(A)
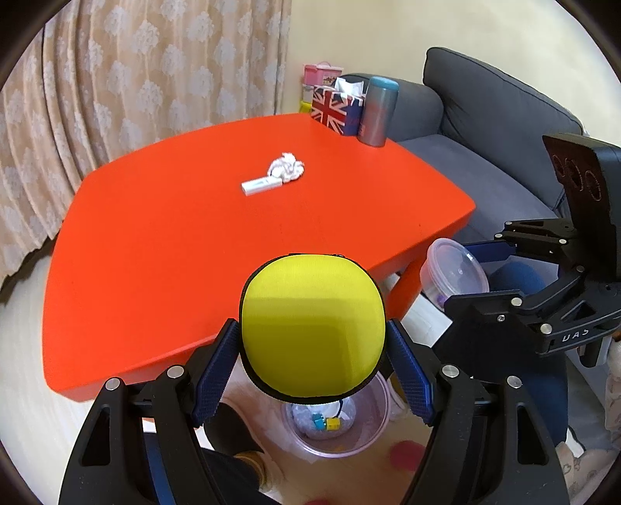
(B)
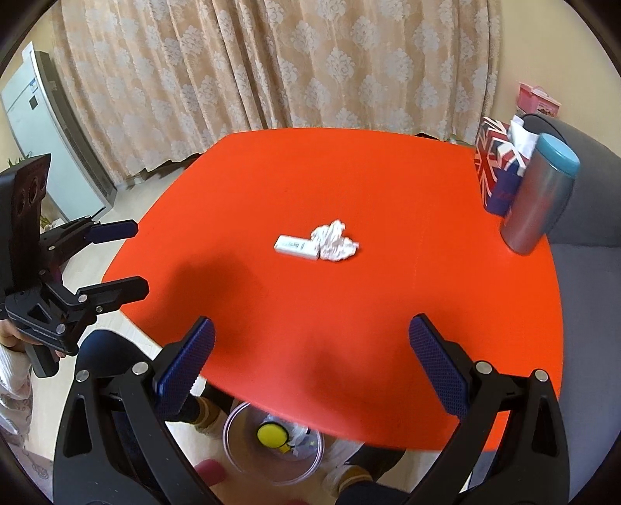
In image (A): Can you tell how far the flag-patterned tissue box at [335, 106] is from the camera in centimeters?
46.5 cm
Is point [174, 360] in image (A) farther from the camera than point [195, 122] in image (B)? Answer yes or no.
no
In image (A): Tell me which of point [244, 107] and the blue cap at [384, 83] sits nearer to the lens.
the blue cap at [384, 83]
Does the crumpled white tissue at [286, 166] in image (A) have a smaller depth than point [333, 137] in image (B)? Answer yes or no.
yes
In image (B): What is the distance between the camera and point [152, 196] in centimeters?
145.2 cm
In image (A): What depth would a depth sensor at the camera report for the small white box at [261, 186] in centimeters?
31.6 cm
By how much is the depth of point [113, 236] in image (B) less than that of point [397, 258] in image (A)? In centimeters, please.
9.8 cm
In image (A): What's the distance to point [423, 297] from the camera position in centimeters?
80.7 cm
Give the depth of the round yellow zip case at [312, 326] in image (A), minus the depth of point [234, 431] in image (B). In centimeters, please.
-29.8 cm
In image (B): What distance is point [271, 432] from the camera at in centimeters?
45.6 cm
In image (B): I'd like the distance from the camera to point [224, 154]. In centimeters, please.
50.4 cm
